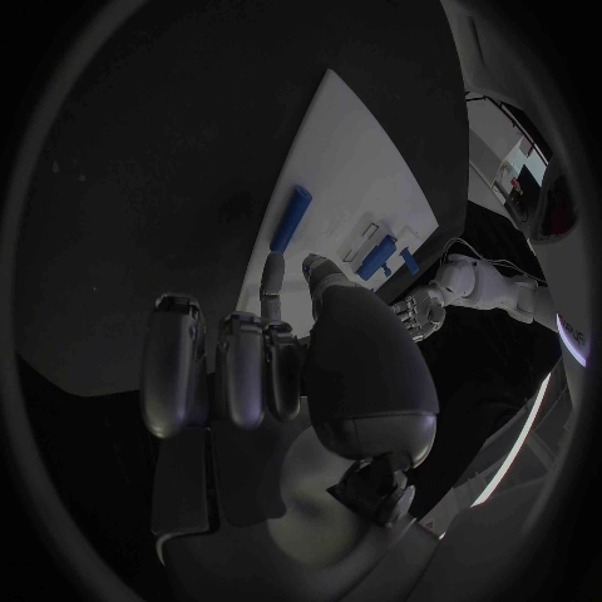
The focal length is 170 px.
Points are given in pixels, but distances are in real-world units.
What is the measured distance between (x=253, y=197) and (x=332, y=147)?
2.43 inches

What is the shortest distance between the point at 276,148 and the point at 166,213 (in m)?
0.08

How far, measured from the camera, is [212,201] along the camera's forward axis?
9.5 cm

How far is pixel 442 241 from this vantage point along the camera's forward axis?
0.39 metres

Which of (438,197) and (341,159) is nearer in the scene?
(341,159)

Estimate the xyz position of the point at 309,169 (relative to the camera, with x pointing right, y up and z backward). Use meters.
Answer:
(0.009, 0.072, -0.104)

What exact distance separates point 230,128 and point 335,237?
132 mm

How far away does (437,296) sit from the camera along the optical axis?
35.1 centimetres

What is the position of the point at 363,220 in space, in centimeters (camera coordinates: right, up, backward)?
(7.3, 7.0, -16.8)

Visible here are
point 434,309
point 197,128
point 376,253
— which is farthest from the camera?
point 434,309

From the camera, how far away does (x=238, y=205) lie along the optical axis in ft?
0.35

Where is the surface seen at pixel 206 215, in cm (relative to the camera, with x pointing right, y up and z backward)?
(-6.1, 4.6, -9.9)

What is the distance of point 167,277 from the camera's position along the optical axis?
117 mm

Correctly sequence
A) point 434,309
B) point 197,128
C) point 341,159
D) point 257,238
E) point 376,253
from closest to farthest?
point 197,128, point 341,159, point 257,238, point 376,253, point 434,309

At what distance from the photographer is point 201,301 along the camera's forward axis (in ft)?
0.52

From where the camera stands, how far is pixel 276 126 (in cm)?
7.7

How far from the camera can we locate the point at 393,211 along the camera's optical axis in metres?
0.18

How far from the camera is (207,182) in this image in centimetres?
8.4

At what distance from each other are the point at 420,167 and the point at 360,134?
0.354 feet

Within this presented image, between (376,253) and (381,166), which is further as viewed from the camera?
(376,253)

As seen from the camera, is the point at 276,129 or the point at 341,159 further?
the point at 341,159

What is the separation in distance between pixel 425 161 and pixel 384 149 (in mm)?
80

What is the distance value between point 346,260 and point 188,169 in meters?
0.18
